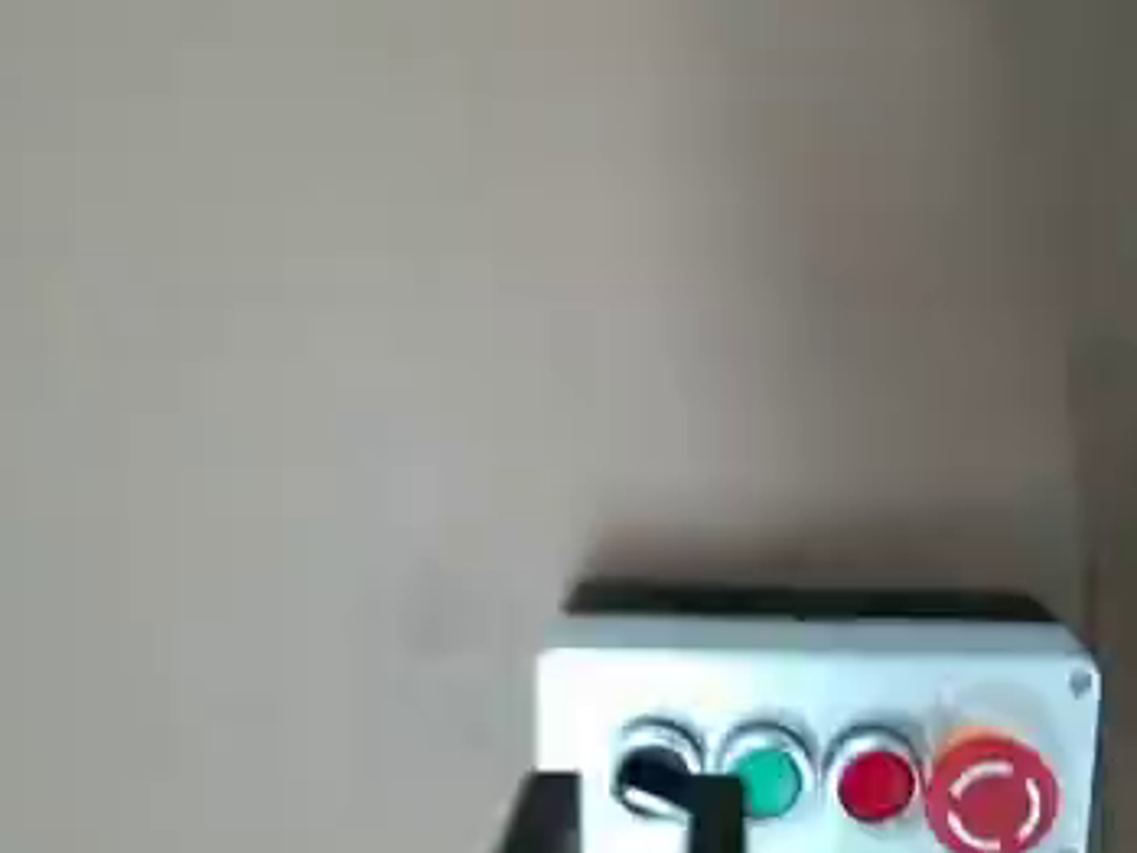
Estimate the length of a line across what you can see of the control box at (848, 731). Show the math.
Actual size ~ 17.0 cm
Edge pixels: (537, 723), (1097, 738)
Size in pixels = sqrt((1097 - 537)**2 + (738 - 723)**2) = 560 px
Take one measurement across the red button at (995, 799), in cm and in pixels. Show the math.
Actual size ~ 3.7 cm
Edge pixels: (930, 799), (1057, 799)
Size in pixels = 1057 - 930 = 127 px
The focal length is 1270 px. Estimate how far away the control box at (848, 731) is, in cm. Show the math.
Distance from the camera = focal length * actual size / size in pixels = 1270 * 17.0 / 560 = 38.6 cm
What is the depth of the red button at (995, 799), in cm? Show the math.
Distance from the camera = focal length * actual size / size in pixels = 1270 * 3.7 / 127 = 37.0 cm
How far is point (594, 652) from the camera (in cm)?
38.3
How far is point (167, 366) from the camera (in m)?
0.432
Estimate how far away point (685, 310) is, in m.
0.427
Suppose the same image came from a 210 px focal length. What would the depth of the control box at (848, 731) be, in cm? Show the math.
Distance from the camera = focal length * actual size / size in pixels = 210 * 17.0 / 560 = 6.4 cm
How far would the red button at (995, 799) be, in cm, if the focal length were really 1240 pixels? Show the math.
Distance from the camera = focal length * actual size / size in pixels = 1240 * 3.7 / 127 = 36.1 cm
